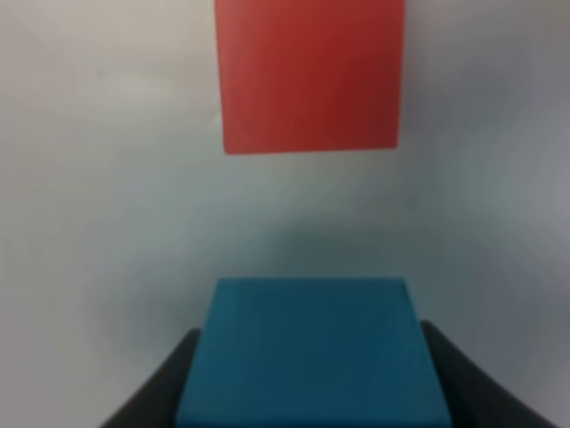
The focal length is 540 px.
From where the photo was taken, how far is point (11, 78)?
0.16m

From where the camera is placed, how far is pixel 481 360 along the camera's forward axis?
202 millimetres

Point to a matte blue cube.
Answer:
(313, 357)

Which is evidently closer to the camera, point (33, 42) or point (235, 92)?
point (235, 92)

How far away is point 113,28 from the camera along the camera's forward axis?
0.528 ft

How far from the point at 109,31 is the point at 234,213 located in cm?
6.7

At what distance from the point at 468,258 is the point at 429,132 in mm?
47

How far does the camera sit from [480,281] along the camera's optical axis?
0.630 feet

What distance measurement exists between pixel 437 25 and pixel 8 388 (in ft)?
0.62

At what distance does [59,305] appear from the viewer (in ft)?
0.62

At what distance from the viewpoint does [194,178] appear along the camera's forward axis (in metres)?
0.18

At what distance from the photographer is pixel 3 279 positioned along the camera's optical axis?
18.4cm

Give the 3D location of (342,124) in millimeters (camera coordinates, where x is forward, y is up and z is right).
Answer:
(127, 21, 13)

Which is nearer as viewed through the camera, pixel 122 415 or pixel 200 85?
pixel 122 415

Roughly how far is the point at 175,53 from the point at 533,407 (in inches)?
5.18

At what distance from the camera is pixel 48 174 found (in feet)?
0.57

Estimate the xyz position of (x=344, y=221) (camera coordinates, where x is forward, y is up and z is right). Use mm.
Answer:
(183, -2, 19)
